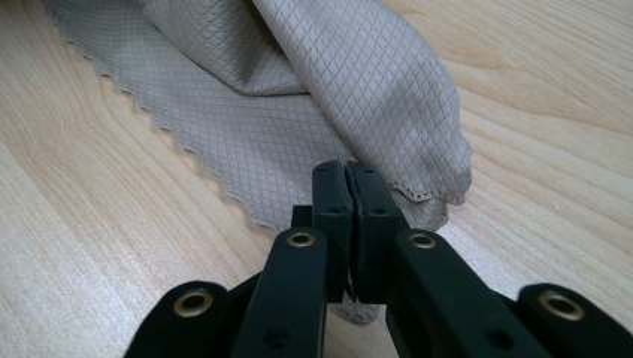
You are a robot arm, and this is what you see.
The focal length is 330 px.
Compute the depth of the cloth near column 299, row 96 in camera coordinates. (in centimetres) A rough figure will do. Format: JSON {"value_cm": 12}
Who's farther from the camera here, the spot at column 424, row 185 or the spot at column 418, row 27? Format: JSON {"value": "spot at column 418, row 27"}
Camera-to-spot at column 530, row 260 range (centimetres)? A rough figure will do. Format: JSON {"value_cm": 11}
depth of the spot at column 417, row 26
(in centimetres) A rough figure will do. Format: JSON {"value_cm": 16}
what depth is the spot at column 393, row 255 at
(in centimetres) A rough figure will do. Format: JSON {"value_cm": 7}
